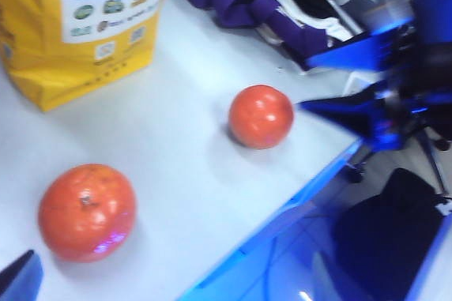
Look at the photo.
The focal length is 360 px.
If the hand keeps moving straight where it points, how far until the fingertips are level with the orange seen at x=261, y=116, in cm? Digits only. 28.1
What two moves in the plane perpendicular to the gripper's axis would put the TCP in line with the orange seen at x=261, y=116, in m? 0.063 to the right; 0.117 down
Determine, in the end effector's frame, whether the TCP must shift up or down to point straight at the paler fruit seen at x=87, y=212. down
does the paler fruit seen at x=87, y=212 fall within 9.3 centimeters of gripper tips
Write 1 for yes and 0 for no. 0
